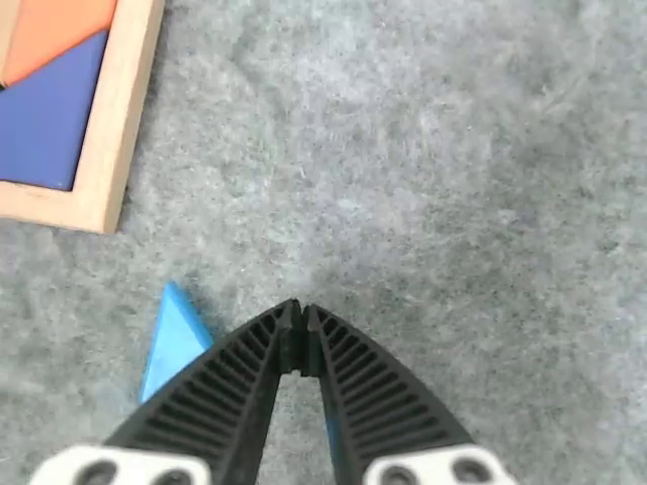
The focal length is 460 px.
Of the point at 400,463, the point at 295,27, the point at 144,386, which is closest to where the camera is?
the point at 400,463

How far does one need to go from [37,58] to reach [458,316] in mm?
149

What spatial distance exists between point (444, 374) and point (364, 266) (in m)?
0.040

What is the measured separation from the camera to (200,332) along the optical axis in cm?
13.0

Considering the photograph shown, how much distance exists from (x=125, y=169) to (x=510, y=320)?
12.7 cm

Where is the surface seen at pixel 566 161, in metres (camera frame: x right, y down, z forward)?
(0.078, -0.024, 0.145)

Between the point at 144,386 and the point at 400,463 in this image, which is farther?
the point at 144,386

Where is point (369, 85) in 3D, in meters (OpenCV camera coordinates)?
(0.016, -0.049, 0.149)

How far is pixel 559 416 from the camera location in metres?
0.137

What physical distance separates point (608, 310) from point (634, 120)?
2.41 inches

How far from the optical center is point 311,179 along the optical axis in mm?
146

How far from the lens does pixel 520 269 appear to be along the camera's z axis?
14.2 centimetres

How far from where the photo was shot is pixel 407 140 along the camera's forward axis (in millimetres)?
146

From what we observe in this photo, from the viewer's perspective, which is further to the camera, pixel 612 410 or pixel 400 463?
pixel 612 410

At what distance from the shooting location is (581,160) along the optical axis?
14.5cm

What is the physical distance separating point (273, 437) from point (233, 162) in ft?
0.280

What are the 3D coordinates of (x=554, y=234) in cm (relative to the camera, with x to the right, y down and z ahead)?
(7.3, -0.1, 14.3)

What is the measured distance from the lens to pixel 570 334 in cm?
13.9

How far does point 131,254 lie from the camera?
0.143 metres

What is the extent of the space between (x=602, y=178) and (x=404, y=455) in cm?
11.5

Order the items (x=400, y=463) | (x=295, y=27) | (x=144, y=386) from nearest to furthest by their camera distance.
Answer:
(x=400, y=463), (x=144, y=386), (x=295, y=27)

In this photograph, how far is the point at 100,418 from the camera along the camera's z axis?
0.453 ft

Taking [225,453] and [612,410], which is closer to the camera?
[225,453]
